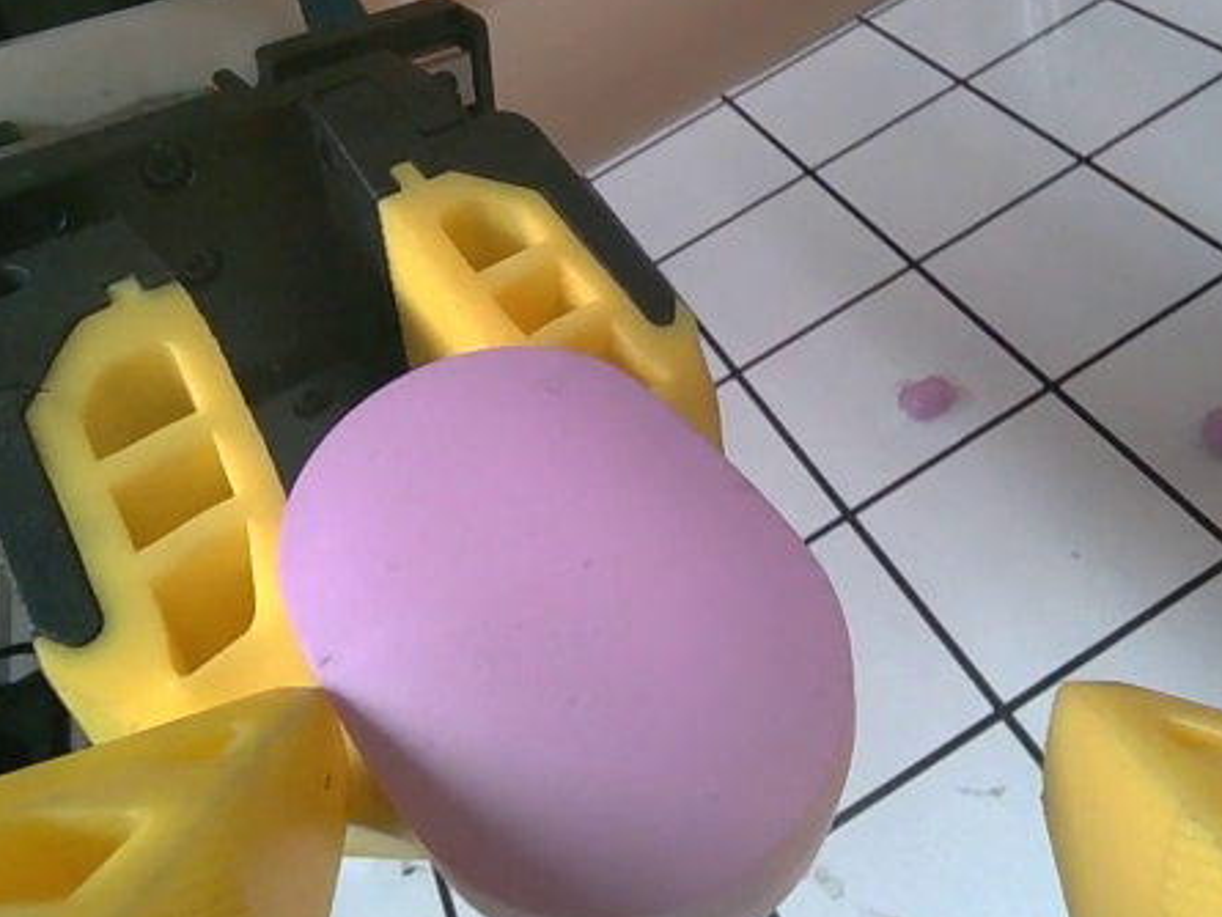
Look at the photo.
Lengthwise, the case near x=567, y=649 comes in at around 5.7 centimetres.
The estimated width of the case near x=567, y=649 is 3.9 centimetres.
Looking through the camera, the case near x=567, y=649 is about 8.5 centimetres away.
